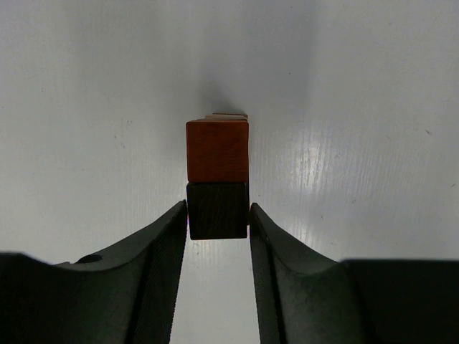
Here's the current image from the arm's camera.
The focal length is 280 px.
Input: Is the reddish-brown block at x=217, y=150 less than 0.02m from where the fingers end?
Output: no
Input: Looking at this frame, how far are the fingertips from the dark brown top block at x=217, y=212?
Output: approx. 0.7cm
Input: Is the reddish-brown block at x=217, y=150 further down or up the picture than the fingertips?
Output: up
